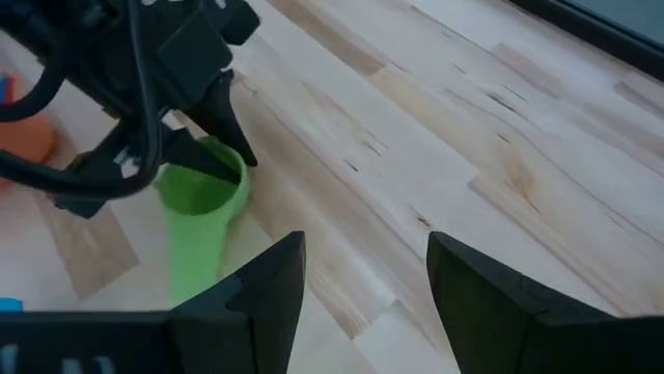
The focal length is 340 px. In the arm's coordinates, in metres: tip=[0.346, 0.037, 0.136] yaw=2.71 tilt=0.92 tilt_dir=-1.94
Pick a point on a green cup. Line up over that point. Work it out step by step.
Green cup: at (203, 202)
Spot straight below the gripper: (367, 328)
Gap right in the image: about -0.132 m
Gap up in the image: about 0.098 m
Image right, in the arm's axes = (cos(yaw), sin(yaw)) = (cos(2.71), sin(2.71)) = (-0.908, 0.418)
Image up, in the arm's axes = (-sin(yaw), cos(yaw)) = (-0.418, -0.908)
Move = gap right * image right + gap up * image up = -0.132 * (-0.908, 0.418) + 0.098 * (-0.418, -0.908) = (0.079, -0.144) m
Target = tip + move = (0.346, 0.037) + (0.079, -0.144) = (0.425, -0.107) m
Distance to move = sqrt(0.079^2 + (-0.144)^2) = 0.164 m
Lined up before the move (within 0.02 m)? 0.164 >= 0.02, so no
